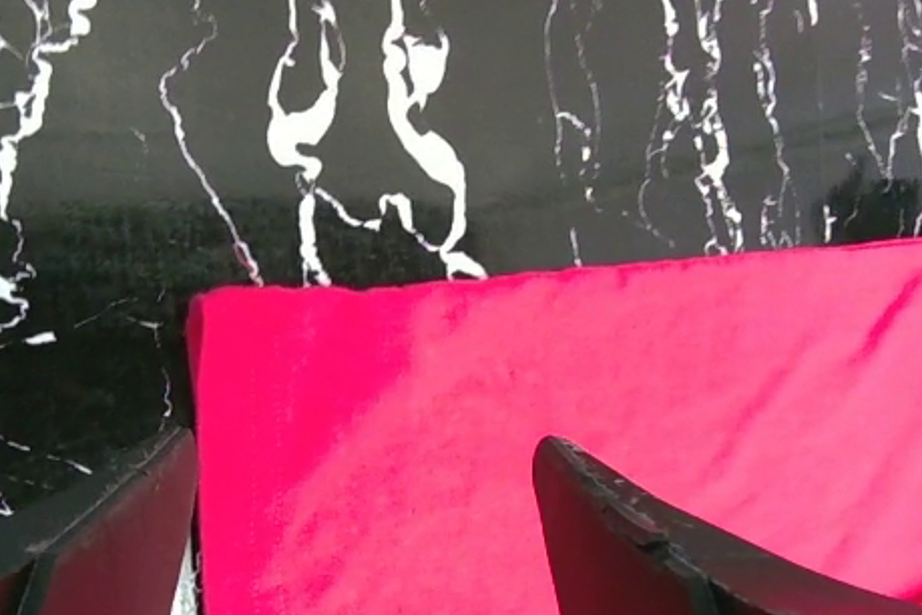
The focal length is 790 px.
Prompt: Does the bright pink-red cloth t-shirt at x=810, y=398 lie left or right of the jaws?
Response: Right.

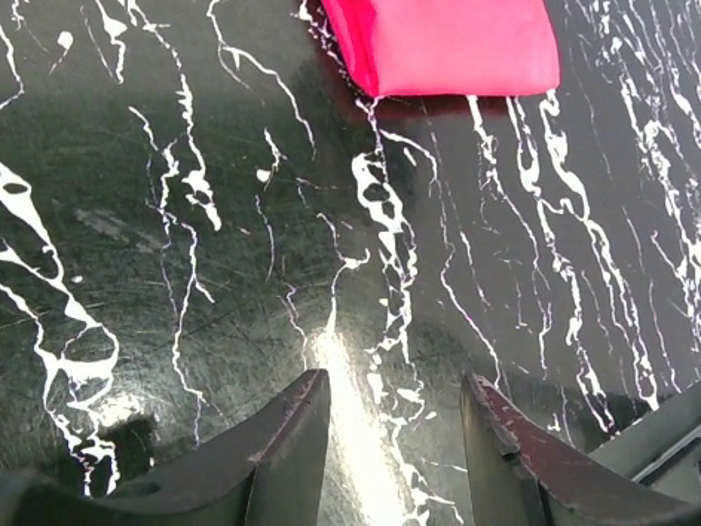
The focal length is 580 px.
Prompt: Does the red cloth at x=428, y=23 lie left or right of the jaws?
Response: Right.

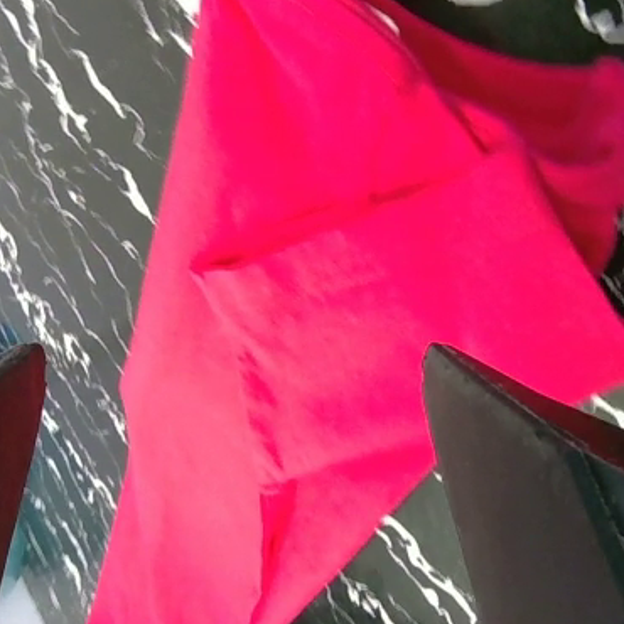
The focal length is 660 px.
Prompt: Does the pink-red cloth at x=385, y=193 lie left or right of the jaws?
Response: Right.

